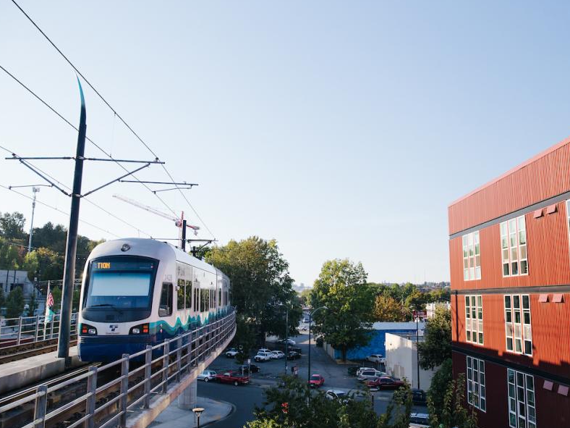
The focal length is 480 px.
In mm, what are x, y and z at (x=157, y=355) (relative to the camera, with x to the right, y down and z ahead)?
(-3883, 4308, 14836)

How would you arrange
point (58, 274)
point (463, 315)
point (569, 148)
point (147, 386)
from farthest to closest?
point (58, 274) > point (463, 315) > point (569, 148) > point (147, 386)

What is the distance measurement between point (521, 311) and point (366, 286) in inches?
1650

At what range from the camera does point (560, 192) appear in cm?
1713

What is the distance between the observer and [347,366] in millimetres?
58715

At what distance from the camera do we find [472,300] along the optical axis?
24611 mm

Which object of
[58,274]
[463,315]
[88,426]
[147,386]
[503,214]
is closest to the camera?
[88,426]

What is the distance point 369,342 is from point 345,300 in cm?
623

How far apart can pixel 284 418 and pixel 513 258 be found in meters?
13.6

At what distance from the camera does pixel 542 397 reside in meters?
17.7

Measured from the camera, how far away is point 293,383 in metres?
12.7

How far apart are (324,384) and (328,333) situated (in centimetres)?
1433

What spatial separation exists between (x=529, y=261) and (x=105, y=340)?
16168 mm

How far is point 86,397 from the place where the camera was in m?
6.91

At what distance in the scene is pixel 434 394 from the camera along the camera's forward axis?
26511 mm

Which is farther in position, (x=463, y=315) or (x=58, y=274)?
(x=58, y=274)

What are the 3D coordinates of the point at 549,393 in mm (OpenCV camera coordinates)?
(9769, 6634, 17294)

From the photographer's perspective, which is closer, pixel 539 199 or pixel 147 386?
pixel 147 386

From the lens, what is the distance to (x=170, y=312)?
14740 mm

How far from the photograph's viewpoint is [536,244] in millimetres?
18761

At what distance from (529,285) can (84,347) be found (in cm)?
1646

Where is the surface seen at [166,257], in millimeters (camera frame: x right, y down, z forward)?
(-3534, 1307, 14609)

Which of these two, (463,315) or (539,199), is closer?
(539,199)
